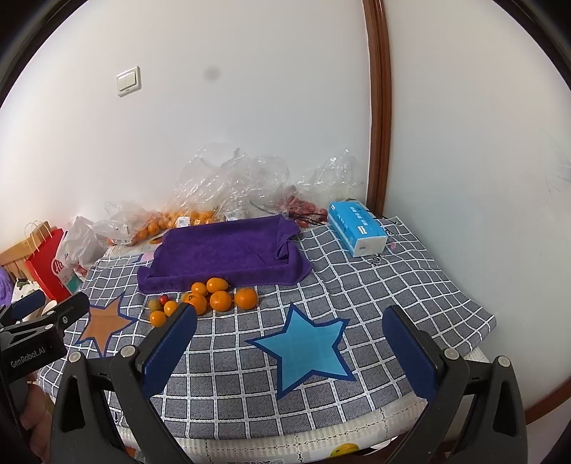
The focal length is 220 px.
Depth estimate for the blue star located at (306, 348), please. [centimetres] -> 31.3 cm.
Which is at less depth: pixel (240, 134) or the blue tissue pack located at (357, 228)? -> That would be the blue tissue pack located at (357, 228).
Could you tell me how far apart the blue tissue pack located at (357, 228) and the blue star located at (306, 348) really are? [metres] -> approx 0.279 m
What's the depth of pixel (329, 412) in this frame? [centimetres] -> About 22.9 cm from the camera.
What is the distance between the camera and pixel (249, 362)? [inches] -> Around 11.6 in.
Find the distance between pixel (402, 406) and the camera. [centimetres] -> Approximately 21.4 cm.
